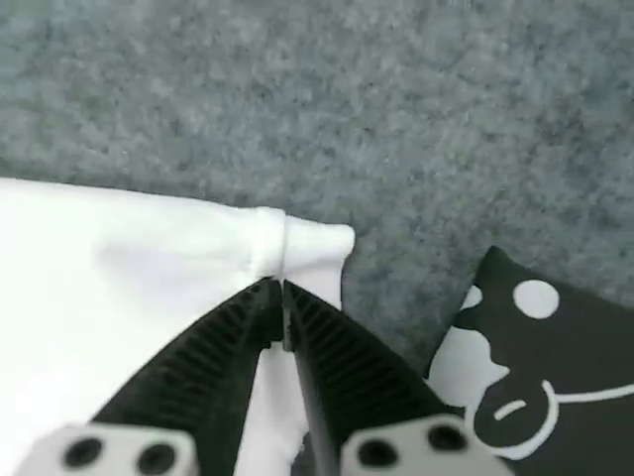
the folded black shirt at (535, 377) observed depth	12 centimetres
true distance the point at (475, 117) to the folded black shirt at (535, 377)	7 centimetres
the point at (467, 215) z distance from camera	13 centimetres
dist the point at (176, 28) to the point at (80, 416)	11 centimetres
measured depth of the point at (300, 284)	13 centimetres
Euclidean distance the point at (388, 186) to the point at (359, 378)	6 centimetres
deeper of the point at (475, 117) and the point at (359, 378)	the point at (475, 117)
